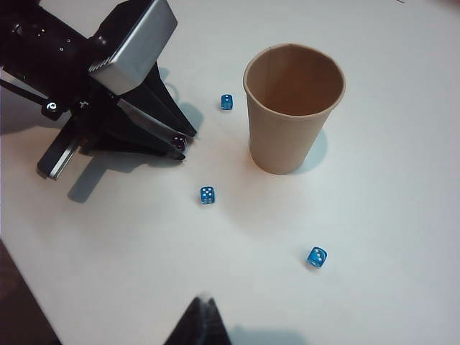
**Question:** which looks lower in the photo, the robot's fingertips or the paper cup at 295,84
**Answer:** the robot's fingertips

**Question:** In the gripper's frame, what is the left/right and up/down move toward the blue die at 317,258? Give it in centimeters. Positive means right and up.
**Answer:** 7.1, -10.8

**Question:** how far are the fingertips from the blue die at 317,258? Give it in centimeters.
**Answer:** 17.6

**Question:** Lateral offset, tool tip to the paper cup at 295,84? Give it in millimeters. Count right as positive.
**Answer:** 57

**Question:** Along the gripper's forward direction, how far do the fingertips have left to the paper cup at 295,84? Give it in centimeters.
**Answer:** 22.0

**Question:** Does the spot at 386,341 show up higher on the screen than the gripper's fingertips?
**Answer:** no

